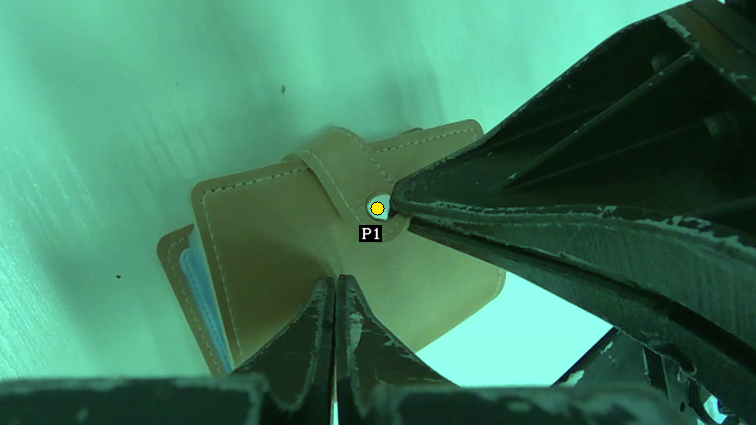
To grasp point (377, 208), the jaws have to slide right.
